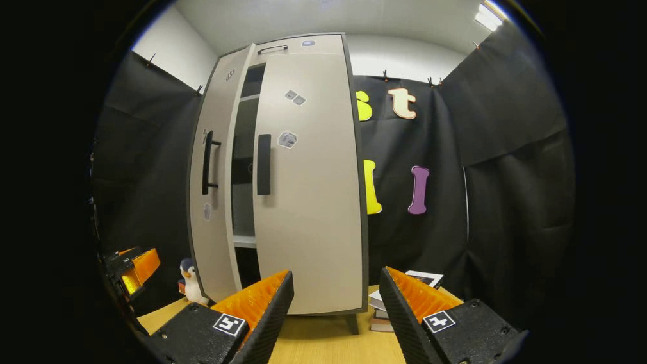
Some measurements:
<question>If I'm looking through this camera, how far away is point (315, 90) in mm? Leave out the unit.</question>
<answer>455</answer>
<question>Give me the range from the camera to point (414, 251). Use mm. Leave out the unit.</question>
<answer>895</answer>
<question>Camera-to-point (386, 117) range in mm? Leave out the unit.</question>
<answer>960</answer>
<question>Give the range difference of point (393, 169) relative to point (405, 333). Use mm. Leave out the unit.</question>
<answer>868</answer>
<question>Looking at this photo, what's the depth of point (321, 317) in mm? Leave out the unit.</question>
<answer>462</answer>
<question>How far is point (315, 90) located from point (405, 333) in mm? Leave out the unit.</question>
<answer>542</answer>
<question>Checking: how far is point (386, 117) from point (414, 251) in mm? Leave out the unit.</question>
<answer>833</answer>
